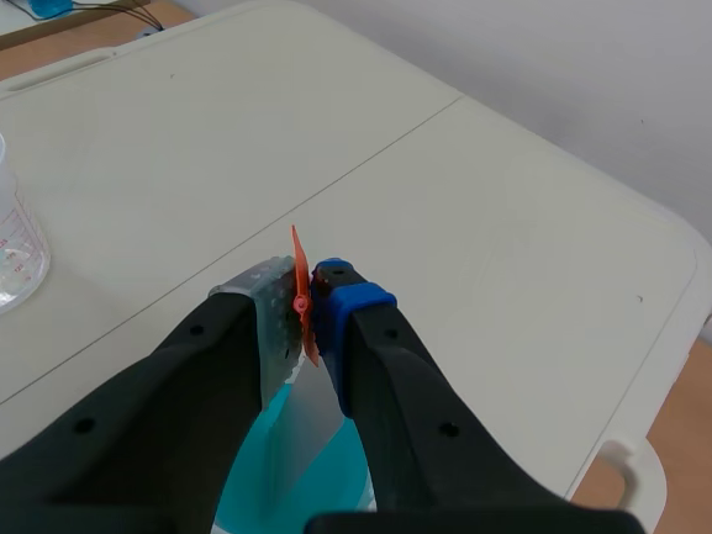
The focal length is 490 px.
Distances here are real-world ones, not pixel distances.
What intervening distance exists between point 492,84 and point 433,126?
217mm

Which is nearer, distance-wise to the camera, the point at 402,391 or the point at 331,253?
the point at 402,391

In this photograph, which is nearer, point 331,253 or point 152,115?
point 331,253

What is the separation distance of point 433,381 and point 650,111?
21.82 inches

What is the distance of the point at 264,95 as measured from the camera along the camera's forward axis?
0.445 meters

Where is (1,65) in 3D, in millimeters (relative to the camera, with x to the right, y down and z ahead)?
(-573, -326, 769)

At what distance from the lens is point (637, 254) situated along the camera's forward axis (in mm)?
377

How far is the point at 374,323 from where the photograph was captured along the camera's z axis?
95mm

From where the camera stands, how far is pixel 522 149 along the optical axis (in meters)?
0.438

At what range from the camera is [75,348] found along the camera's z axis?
281 mm

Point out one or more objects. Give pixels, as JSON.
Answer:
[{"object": "grey metal plate", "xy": [305, 422]}]

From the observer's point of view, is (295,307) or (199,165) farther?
(199,165)

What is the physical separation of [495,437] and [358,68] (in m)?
0.374

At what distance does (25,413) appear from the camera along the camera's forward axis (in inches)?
10.07

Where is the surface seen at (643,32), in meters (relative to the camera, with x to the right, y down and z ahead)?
(0.283, -0.231, 0.469)

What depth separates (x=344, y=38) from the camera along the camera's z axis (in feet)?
1.697

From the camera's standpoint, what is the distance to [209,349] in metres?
0.085

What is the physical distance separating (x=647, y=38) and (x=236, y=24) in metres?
0.418
